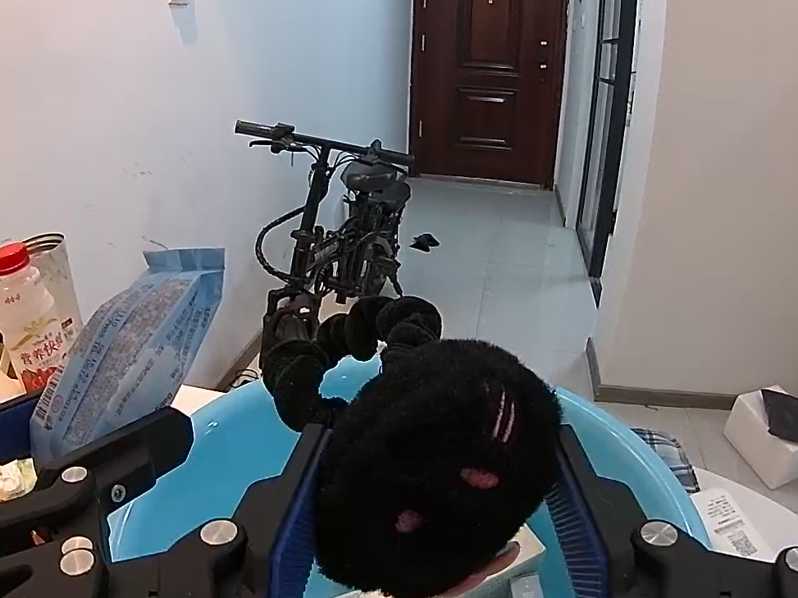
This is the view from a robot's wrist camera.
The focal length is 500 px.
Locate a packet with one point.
(135, 351)
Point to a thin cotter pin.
No thin cotter pin in view, so I can't say.
